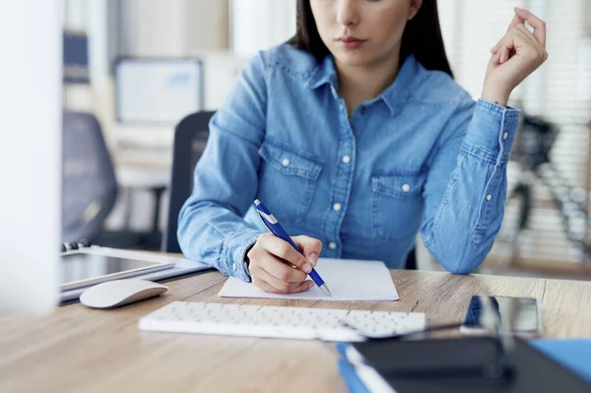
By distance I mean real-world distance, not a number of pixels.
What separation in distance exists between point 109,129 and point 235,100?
2708 mm

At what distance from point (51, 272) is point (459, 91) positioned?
3.50ft

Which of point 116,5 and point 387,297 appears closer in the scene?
point 387,297

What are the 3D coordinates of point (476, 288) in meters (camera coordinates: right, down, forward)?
(0.27, 0.14, 0.99)

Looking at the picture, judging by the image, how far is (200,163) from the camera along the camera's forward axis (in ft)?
4.25

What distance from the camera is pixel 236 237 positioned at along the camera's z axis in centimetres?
103

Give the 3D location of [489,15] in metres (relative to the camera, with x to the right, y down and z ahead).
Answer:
(1.30, -1.21, 4.50)

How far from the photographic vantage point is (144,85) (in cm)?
376

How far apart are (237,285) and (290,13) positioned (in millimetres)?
4096

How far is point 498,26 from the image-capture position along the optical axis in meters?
4.49

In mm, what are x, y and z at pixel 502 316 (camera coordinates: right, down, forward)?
(237, 138, 769)

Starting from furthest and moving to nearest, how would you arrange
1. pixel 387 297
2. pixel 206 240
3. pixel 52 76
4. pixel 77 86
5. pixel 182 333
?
pixel 77 86, pixel 206 240, pixel 387 297, pixel 182 333, pixel 52 76

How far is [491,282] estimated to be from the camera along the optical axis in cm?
104

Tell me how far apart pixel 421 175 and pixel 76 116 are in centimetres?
177

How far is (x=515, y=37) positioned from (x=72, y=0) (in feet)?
12.3

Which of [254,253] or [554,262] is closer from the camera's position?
[254,253]

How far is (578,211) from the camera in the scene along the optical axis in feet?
13.6

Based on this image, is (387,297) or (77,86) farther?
(77,86)

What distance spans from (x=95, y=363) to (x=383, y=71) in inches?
37.6

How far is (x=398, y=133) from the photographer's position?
4.31ft

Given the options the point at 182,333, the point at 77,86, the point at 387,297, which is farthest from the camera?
the point at 77,86

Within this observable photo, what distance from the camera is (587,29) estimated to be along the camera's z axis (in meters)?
4.24

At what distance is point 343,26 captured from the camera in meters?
1.20
